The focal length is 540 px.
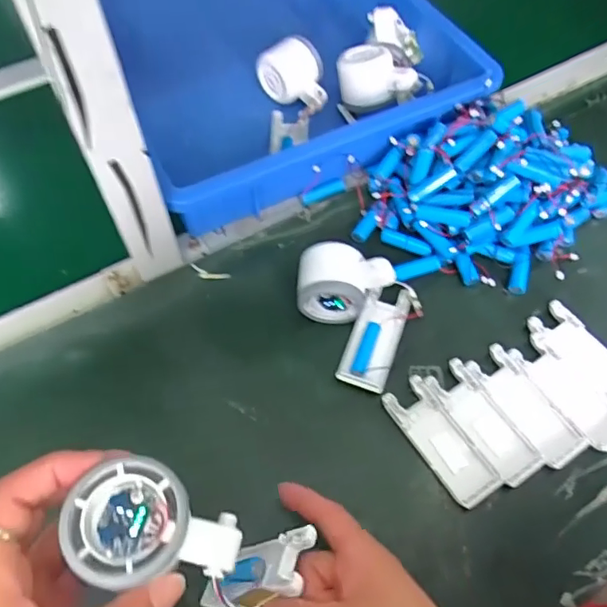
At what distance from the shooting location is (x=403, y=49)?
598mm

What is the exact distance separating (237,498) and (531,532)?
0.23 m

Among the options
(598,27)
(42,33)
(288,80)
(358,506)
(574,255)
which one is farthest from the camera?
(598,27)

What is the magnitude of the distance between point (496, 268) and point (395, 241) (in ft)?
0.34

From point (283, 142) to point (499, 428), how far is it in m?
0.37

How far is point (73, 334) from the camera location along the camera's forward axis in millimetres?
465

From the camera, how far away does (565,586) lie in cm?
38.8

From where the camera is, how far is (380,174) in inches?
21.60

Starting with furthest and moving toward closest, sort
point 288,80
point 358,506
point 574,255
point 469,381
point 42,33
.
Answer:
point 288,80 → point 574,255 → point 469,381 → point 358,506 → point 42,33

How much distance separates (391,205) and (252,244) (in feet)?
0.48

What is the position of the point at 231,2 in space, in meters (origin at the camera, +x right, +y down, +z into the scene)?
(-0.096, -0.401, 0.716)

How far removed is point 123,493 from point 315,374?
0.23 meters

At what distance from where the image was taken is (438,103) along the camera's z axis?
21.77 inches

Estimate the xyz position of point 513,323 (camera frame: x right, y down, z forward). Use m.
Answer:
(0.195, 0.018, 0.497)

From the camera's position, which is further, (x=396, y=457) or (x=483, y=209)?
(x=483, y=209)

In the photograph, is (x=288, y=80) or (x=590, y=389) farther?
(x=288, y=80)

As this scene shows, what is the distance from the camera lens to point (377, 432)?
1.444 ft

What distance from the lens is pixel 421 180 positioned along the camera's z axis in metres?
0.52

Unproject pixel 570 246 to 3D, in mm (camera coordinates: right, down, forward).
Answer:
(266, -57, 534)

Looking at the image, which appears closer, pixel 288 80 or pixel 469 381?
pixel 469 381

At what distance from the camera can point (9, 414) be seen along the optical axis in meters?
0.39

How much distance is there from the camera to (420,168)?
0.52 m

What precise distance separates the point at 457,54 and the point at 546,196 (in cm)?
20.6
